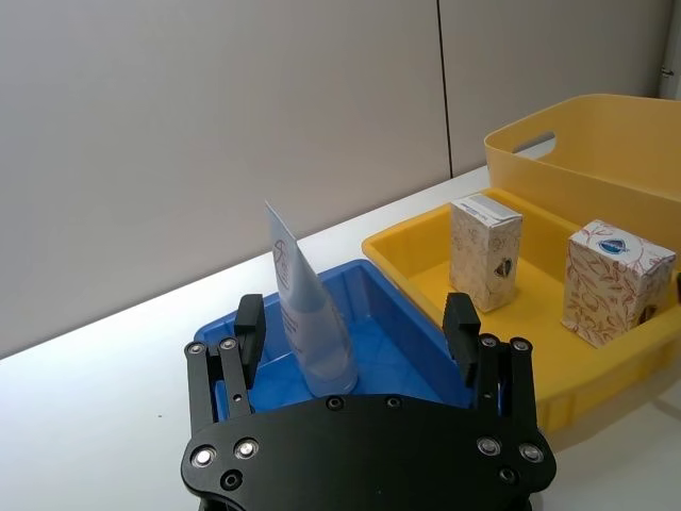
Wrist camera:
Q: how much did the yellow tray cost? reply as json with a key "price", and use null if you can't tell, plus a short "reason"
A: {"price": null, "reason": "the photo doesn't show what the tray cost"}
Q: Tell me: the point at (309, 311) or pixel (575, 196), which is nearer the camera? Return JSON.
A: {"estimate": "point at (309, 311)"}
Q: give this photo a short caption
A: gripper over a tube in a blue tray
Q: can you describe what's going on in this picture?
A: a black two-fingered gripper is reaching toward a blue tray with a pale, translucent tube standing in it. next to it is a yellow tray holding two small patterned boxes, with a lighter yellow bin behind. everything sits on a white surface in front of a plain pale wall.
Q: What's the range from the camera to pixel (449, 426)? Report lengths in centimetres. Return JSON.
A: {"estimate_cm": 11.5}
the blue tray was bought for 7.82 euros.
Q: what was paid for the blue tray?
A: 7.82 euros
